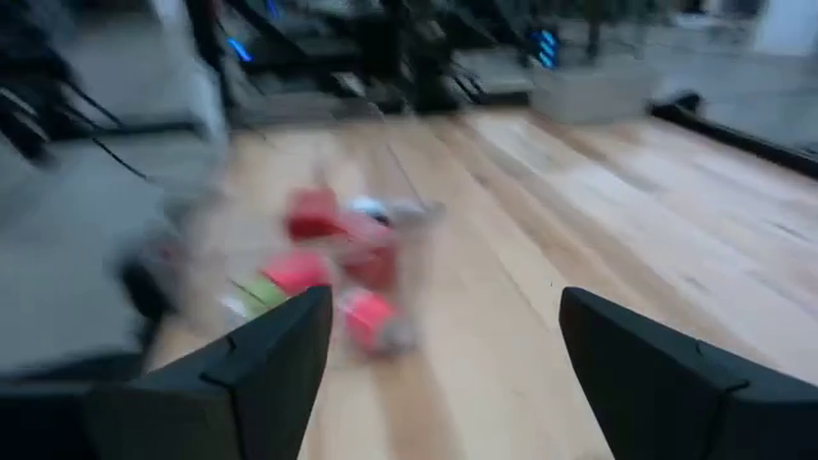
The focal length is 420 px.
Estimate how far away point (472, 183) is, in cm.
52.4
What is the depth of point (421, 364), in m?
0.283
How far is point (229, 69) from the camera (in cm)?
65.0
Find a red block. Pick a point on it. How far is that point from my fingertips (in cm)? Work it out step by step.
Where the fingertips would meet: at (449, 304), depth ~ 10.9 cm
Red block: at (311, 217), depth ~ 39.7 cm
Forward = object depth - fingertip depth = 39.7 - 10.9 = 28.8 cm
Right of the fingertips ~ -10.4 cm
Down from the fingertips ~ -3.4 cm
Straight-line distance = sqrt(forward**2 + right**2 + down**2) = sqrt(28.8**2 + (-10.4)**2 + (-3.4)**2) = 30.8 cm
